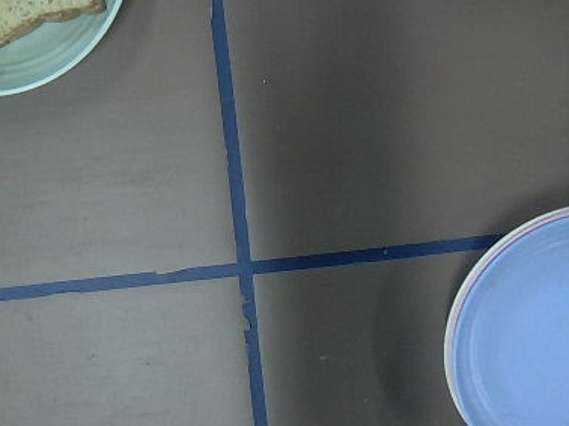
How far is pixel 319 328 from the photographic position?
1.714 feet

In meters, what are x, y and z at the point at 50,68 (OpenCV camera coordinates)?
(-0.157, -0.097, 0.457)

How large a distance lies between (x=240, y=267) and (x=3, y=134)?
0.194m

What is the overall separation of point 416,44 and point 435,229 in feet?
0.431

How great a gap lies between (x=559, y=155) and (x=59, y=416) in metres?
0.412

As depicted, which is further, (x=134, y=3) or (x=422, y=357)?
(x=422, y=357)

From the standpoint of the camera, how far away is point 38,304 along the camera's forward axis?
50.3cm

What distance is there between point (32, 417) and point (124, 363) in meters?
0.084

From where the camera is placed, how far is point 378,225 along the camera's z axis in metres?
0.511

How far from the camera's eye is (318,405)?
534 mm

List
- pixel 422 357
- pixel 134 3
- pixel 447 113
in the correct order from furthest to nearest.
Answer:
pixel 422 357 → pixel 447 113 → pixel 134 3

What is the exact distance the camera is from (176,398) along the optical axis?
523mm

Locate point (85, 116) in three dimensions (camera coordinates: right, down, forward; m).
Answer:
(-0.140, -0.068, 0.481)

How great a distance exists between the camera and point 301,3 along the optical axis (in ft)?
1.569

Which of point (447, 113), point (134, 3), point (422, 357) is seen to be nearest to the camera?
point (134, 3)

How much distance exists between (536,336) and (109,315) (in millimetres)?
312

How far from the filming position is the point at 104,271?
0.502m

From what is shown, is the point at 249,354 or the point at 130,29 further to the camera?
the point at 249,354

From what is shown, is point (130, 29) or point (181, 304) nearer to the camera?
point (130, 29)

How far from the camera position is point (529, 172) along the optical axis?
0.512m

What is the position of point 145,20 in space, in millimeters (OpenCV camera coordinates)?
(-95, -132, 472)

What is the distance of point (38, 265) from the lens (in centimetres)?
49.8

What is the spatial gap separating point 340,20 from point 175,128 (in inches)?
5.35
